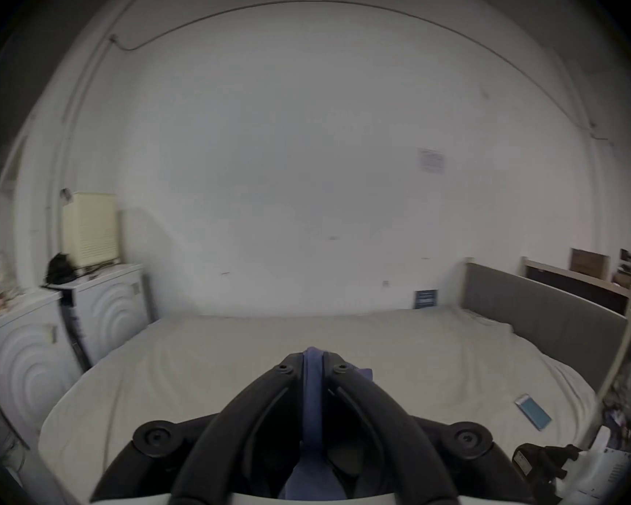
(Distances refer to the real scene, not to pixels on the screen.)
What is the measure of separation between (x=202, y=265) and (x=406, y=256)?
1.276m

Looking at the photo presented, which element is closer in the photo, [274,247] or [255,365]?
[255,365]

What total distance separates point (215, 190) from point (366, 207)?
0.903 meters

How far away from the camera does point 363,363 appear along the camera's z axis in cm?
71.7

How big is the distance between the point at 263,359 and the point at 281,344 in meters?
0.136

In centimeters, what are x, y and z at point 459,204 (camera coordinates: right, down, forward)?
(98.6, -34.1, 118.9)

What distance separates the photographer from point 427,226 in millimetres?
1204

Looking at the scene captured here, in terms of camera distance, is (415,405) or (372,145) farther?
(372,145)

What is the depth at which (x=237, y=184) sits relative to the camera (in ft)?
3.720

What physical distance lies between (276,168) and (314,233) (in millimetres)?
445

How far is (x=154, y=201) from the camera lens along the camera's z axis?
111.6 centimetres

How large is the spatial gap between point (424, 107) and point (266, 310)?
5.712ft

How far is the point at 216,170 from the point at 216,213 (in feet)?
0.892

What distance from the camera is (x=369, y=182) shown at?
1.162m

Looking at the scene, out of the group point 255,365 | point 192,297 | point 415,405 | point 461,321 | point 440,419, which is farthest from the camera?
point 192,297

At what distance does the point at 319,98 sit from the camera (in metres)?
1.083

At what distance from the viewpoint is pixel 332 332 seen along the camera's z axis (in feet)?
3.234

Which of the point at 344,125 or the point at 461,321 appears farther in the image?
the point at 344,125

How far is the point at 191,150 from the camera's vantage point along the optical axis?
3.572ft

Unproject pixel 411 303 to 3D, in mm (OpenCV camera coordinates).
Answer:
(636, 329, 1252)

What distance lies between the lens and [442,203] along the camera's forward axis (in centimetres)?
118.9

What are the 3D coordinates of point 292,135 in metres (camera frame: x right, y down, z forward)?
(-0.131, -0.695, 1.112)

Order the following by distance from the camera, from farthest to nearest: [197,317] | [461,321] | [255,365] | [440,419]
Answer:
[197,317] → [461,321] → [255,365] → [440,419]
